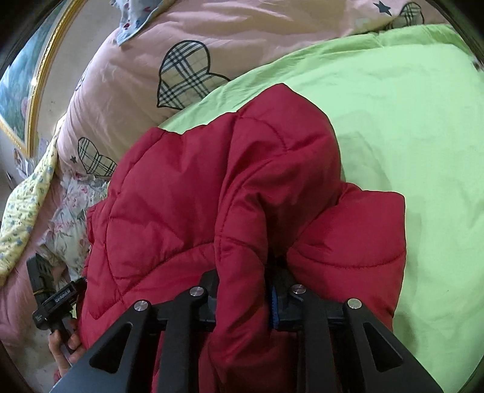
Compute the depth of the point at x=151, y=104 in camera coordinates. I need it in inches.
15.4
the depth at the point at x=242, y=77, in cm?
33.6
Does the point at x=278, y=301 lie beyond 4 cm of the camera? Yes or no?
Yes
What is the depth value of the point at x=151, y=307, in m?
0.066
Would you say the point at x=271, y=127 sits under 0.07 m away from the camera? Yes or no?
No
